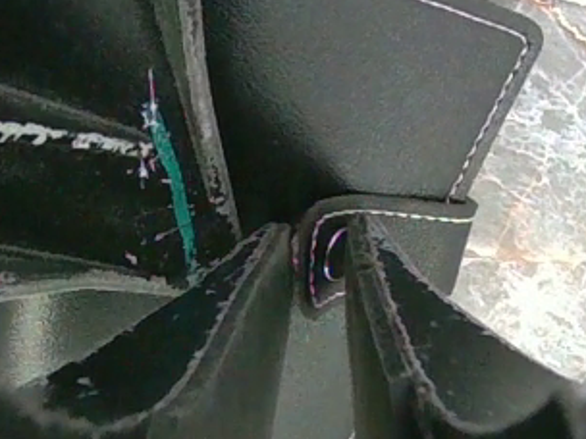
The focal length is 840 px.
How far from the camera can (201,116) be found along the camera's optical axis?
0.119 metres

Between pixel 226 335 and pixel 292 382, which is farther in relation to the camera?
pixel 292 382

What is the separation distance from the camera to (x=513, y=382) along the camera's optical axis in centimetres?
7.8

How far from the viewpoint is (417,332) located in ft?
0.306

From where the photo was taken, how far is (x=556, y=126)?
0.556ft

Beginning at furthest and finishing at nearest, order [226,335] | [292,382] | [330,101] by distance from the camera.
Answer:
[292,382] > [330,101] > [226,335]

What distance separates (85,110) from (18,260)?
2.3cm

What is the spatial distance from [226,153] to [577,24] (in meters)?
0.079

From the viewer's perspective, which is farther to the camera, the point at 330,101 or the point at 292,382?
the point at 292,382

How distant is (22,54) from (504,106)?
0.297 ft

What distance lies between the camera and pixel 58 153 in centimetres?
10.9

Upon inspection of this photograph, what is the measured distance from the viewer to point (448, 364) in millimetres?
83

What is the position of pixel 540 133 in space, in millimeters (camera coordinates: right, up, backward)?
(51, 18, -170)

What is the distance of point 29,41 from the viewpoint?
0.098m

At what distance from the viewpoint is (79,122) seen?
0.108 meters

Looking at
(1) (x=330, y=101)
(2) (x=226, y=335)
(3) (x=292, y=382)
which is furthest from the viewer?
(3) (x=292, y=382)

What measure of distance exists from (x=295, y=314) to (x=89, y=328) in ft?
0.123

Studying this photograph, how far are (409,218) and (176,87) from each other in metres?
0.058

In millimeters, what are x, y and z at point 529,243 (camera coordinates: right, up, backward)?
(50, -5, -177)

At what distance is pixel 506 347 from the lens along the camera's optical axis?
0.089 m

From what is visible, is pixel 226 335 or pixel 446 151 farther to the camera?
pixel 446 151

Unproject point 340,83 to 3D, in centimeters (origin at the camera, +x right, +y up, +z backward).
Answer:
(0.8, 2.2, -13.5)

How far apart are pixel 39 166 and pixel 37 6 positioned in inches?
0.88
